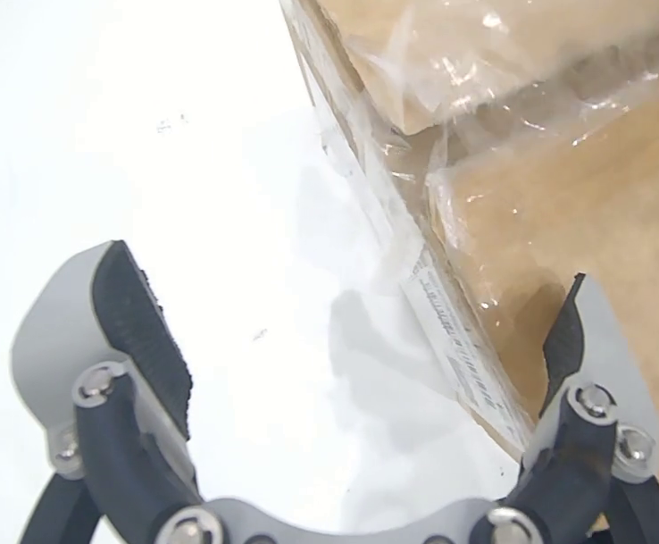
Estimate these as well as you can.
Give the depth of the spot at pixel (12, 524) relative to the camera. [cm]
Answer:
Close to 30 centimetres.
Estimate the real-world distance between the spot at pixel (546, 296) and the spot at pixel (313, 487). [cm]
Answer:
Estimated: 23 centimetres.
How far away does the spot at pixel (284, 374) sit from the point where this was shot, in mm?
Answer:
Looks like 296 millimetres.
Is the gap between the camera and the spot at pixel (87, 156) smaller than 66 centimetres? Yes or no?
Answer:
yes
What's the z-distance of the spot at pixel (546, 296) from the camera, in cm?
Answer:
The camera is 12 centimetres from the spot at pixel (546, 296).
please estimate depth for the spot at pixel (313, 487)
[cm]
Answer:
Roughly 29 centimetres from the viewpoint.
